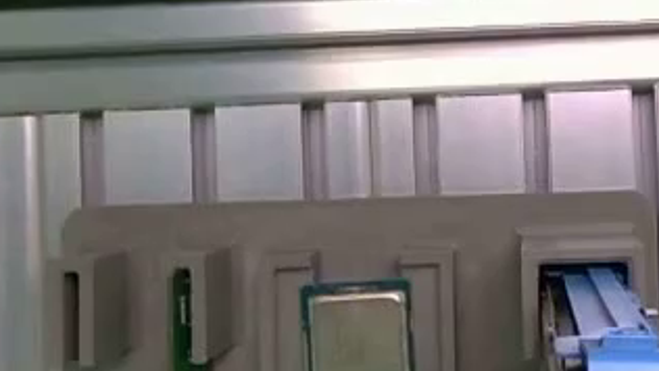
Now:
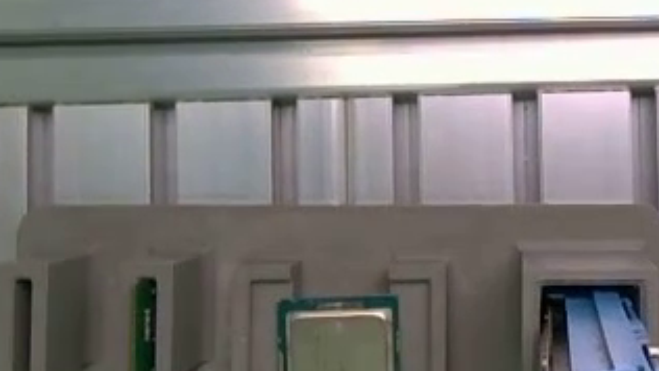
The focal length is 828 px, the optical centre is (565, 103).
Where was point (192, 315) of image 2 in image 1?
[231, 301]
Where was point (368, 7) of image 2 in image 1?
[386, 15]
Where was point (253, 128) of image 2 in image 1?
[285, 130]
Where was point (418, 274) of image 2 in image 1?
[427, 258]
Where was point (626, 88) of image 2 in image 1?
[627, 87]
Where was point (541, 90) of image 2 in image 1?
[548, 90]
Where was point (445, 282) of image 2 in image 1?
[452, 265]
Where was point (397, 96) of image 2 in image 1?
[416, 98]
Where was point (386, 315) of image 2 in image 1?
[400, 297]
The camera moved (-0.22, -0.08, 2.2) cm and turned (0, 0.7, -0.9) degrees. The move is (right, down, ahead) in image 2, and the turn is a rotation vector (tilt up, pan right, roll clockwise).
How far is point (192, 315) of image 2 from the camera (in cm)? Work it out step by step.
Same point in image 1: (231, 301)
Lens distortion: small
Without the rotation = (231, 301) rotated by (0, -0.7, 0.9) degrees = (216, 297)
Disparity in x = 216 - 192 = 24 px
Pixels from centre = 216 - 565 = -349 px
Depth = (focal length × move right - pixels from centre × move ahead) / disparity = (828 × (-0.22) - (-349) × 2.2) / 24 = (-182.16 - (-767.8)) / 24 = 585.64 / 24 = 24.4 cm
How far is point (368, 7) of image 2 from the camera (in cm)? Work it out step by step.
Same point in image 1: (386, 15)
Lens distortion: small
Without the rotation = (386, 15) rotated by (0, -0.7, 0.9) degrees = (377, 12)
Disparity in x = 377 - 368 = 9 px, too small to triangulate
Depth ≈ 27.4 cm
